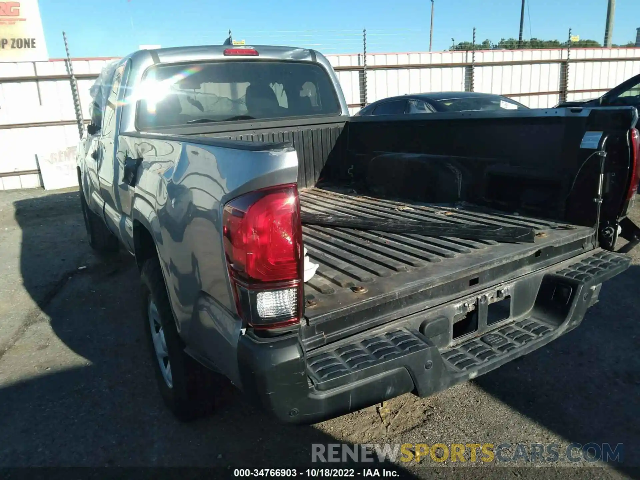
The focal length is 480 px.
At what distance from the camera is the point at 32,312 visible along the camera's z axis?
441cm

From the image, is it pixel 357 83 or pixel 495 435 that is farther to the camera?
pixel 357 83

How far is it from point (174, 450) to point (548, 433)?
1942 mm

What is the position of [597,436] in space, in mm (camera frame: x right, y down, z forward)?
(1414, 998, 2459)

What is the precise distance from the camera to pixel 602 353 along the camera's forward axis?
10.5 ft

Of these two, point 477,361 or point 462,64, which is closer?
point 477,361

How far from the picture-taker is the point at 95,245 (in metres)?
6.05

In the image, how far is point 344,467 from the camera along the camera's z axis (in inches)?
93.5

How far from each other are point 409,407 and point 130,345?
215cm

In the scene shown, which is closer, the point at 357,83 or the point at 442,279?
the point at 442,279

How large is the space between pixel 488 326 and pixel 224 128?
2.55 meters

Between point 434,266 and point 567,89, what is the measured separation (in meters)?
16.5

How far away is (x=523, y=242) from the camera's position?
2.54 meters

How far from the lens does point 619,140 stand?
2.61 meters

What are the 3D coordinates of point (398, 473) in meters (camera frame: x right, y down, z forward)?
(0.37, 1.12, 2.30)

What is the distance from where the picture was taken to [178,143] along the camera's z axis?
7.28 ft

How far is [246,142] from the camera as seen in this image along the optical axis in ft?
6.09

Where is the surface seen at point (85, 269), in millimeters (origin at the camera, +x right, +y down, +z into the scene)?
(-2690, 334, 5535)

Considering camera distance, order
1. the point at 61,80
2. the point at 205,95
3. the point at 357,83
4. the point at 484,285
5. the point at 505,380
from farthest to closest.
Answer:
the point at 357,83
the point at 61,80
the point at 205,95
the point at 505,380
the point at 484,285

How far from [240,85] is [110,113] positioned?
1067 mm

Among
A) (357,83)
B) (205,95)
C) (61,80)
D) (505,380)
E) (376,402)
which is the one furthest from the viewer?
(357,83)

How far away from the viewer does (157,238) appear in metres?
2.39

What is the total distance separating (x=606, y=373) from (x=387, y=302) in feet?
6.06
